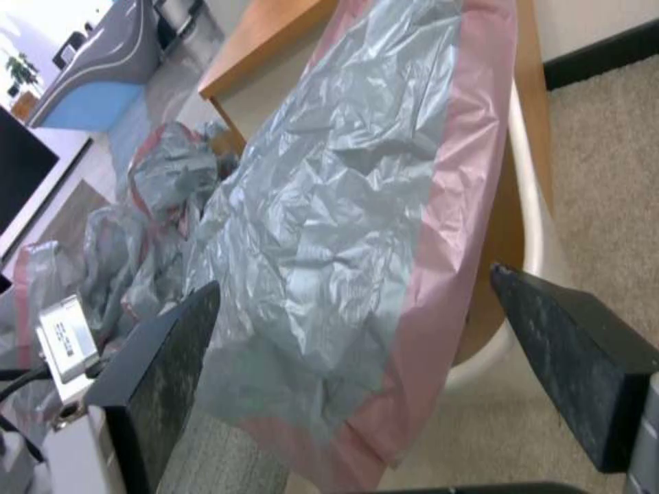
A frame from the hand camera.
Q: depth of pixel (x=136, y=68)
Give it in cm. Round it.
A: 461
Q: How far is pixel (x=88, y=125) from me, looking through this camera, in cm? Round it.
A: 454
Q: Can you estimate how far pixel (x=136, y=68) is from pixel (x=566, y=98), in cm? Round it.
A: 531
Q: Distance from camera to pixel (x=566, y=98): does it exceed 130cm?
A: No.
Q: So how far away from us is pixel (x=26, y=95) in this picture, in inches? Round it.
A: 163
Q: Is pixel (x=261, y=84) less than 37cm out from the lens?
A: No.
